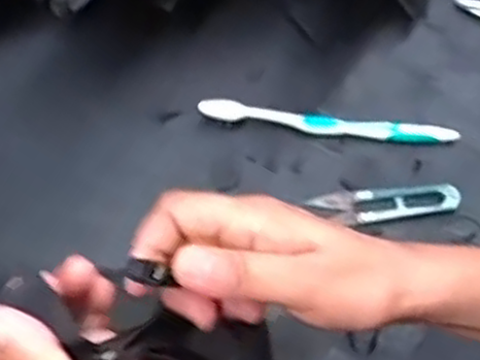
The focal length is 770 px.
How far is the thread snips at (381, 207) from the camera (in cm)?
53.1
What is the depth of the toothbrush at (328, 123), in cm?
54.5
